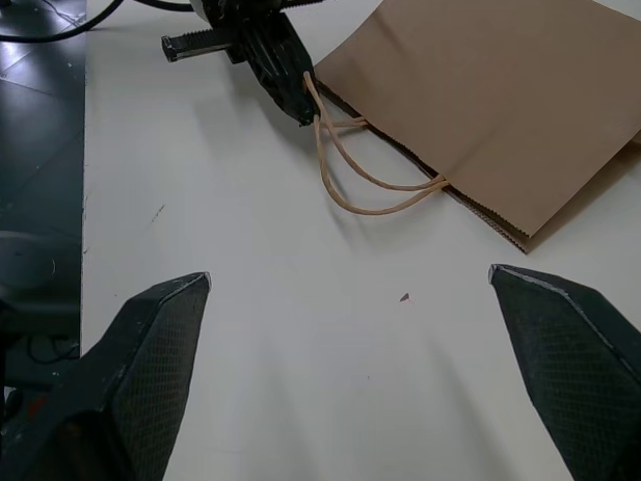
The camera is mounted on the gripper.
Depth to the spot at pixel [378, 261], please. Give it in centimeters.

Estimated at 23.4 centimeters.

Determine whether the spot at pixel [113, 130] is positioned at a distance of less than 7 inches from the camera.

Nope.

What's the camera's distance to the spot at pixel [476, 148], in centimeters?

Looks like 26.1 centimeters.

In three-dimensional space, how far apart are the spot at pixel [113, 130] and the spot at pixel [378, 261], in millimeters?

About 208 millimeters.

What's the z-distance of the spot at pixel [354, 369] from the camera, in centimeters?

Close to 19.9 centimeters.

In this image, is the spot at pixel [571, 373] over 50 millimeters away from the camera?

Yep.

